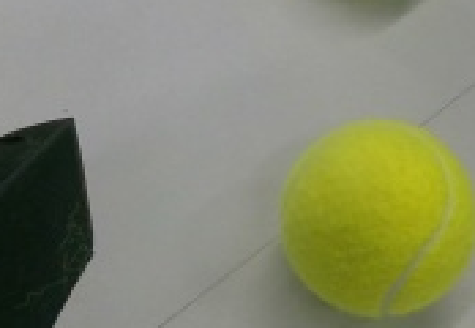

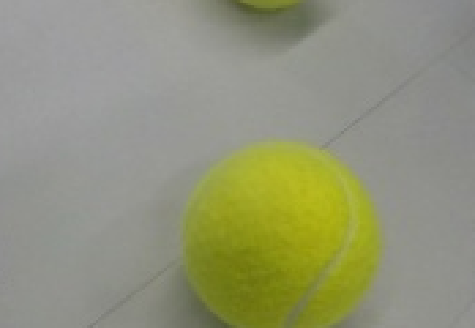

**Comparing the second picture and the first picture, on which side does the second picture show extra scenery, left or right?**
right

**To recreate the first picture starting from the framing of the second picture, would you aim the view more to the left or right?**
left

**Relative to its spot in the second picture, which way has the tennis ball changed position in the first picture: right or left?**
right

